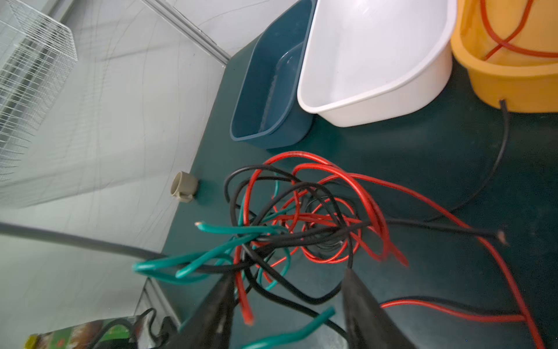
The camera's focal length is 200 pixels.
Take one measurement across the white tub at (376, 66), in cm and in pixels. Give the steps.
True size ≈ 16.6 cm
Opposite edges: (302, 63), (451, 63)
Size in the image = 451 - 302 = 149 px
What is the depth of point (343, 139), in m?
0.267
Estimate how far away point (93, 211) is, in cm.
51.2
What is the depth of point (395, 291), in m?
0.175
